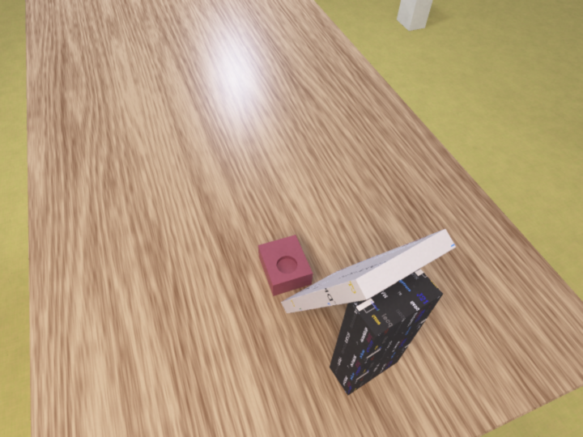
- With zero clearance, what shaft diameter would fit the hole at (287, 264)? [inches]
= 1
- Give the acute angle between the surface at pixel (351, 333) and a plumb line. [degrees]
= 0
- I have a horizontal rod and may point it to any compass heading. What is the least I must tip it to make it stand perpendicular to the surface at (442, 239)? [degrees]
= 64
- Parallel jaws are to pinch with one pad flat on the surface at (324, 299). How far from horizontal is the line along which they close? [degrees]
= 0
